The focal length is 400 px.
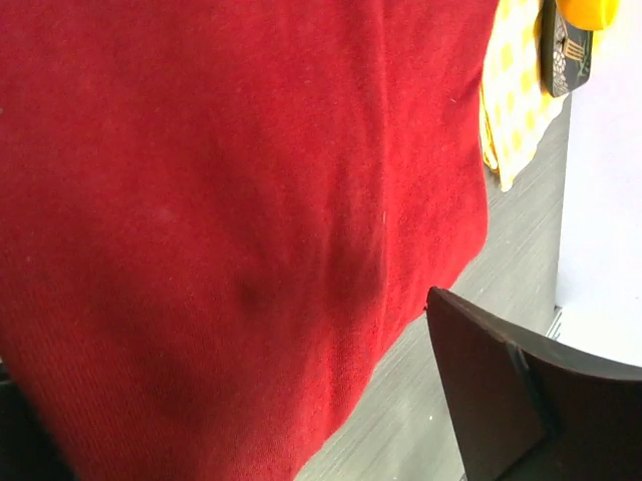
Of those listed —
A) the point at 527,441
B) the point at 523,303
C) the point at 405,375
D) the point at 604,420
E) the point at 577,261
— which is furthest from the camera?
the point at 577,261

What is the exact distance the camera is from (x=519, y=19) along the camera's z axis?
426 millimetres

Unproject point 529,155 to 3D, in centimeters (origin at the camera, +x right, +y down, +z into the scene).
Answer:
(26.9, -11.3, 50.7)

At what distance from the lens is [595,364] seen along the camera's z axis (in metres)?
0.076

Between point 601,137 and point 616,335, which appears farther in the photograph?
point 616,335

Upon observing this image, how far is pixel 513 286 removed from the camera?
0.609 meters

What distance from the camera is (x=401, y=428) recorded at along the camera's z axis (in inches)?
16.41

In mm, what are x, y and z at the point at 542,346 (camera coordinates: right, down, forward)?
(49, 23, 87)

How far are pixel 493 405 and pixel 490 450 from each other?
0.039 ft

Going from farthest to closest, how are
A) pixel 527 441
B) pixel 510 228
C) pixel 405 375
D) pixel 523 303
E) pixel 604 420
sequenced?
pixel 523 303 → pixel 510 228 → pixel 405 375 → pixel 527 441 → pixel 604 420

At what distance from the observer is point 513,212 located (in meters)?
0.552

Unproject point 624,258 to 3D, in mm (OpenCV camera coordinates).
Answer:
(577, 29, 743)

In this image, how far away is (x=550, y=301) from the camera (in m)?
0.814

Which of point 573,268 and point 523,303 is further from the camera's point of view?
point 573,268

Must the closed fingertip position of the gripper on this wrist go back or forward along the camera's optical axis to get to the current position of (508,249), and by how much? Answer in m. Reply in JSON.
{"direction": "forward", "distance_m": 0.411}

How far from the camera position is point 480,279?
50.6cm

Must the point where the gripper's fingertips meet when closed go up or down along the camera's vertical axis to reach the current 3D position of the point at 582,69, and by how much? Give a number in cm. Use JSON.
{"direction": "up", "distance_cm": 28.0}

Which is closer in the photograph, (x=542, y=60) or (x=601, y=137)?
(x=542, y=60)

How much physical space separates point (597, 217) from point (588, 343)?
1.060 feet

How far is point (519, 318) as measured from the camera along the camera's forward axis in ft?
2.173

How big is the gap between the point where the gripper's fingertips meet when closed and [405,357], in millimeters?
278

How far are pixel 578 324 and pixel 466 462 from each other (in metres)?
0.949

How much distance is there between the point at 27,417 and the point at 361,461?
365 millimetres

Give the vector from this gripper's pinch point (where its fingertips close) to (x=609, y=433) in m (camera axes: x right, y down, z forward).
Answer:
(0.047, 0.011, -0.090)

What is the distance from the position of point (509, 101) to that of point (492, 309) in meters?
0.278

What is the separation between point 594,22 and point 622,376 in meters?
0.572

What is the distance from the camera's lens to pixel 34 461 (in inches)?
2.62
